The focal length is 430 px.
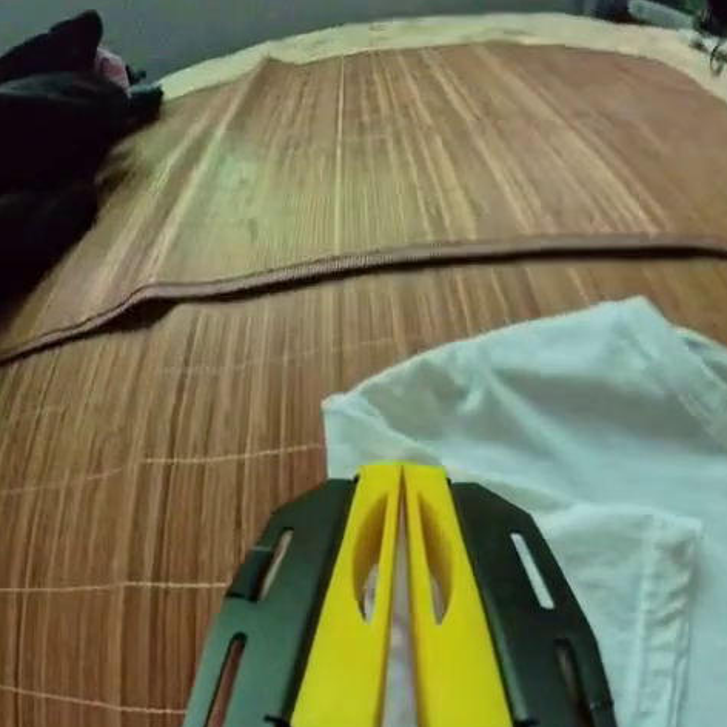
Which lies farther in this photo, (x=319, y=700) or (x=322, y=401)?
(x=322, y=401)

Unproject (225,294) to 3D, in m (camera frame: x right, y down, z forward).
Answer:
(-0.110, -0.058, 0.347)

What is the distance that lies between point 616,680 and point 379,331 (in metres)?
0.25

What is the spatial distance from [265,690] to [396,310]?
0.876 ft

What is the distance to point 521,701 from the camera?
0.05 meters

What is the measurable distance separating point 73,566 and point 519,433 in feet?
0.96

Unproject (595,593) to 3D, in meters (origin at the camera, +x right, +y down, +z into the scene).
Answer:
(0.113, 0.106, 0.169)

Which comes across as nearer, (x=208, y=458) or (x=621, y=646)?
(x=621, y=646)

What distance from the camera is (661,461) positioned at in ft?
0.67

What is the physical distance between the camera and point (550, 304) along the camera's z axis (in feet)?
0.95

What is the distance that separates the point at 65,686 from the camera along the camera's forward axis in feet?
0.58

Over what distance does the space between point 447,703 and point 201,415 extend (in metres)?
0.26

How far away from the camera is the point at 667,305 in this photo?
0.28 meters

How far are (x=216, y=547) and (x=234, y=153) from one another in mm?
480

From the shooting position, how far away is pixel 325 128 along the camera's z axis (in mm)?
529

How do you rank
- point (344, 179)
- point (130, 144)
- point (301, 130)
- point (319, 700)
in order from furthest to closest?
point (130, 144) > point (301, 130) > point (344, 179) > point (319, 700)

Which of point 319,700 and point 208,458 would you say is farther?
point 208,458

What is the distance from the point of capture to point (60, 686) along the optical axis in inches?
6.98

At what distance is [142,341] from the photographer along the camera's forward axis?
33.4 cm

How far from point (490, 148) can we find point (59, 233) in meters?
0.50

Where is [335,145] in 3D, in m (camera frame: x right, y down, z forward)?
(-0.036, -0.257, 0.488)

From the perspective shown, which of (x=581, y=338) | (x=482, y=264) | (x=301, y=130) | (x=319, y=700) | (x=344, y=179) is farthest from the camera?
(x=301, y=130)

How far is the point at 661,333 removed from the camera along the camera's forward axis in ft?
0.75
